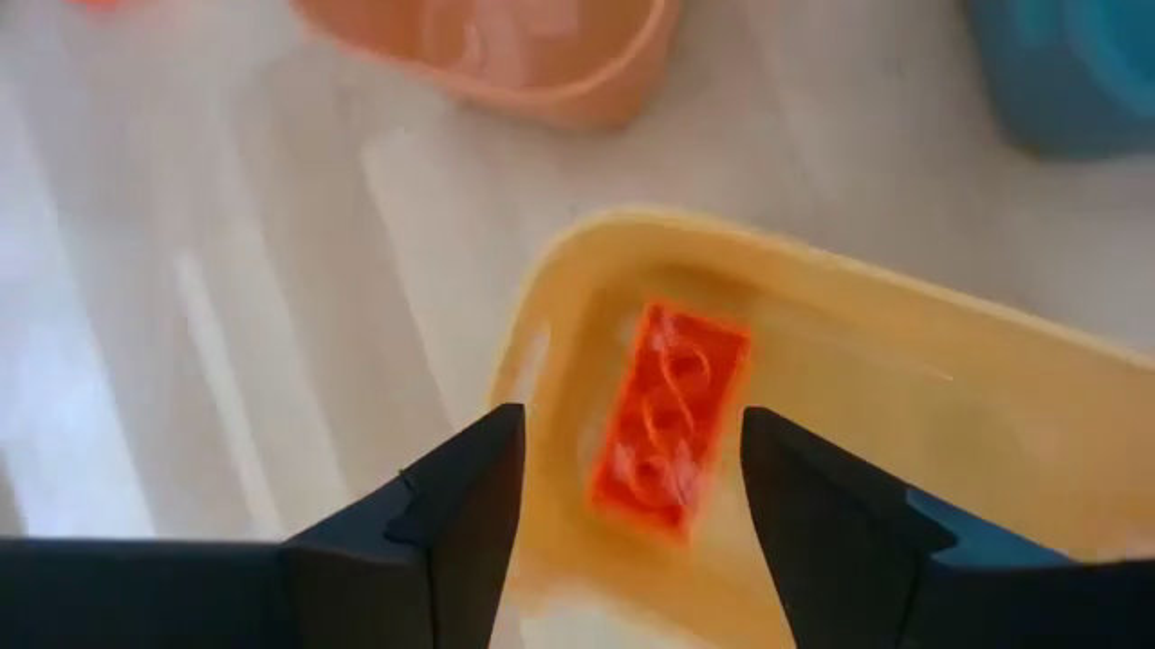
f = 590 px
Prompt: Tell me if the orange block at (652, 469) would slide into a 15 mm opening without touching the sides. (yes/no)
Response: no

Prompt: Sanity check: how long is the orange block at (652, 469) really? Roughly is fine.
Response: 70 mm

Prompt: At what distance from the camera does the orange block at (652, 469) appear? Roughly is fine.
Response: 195 mm

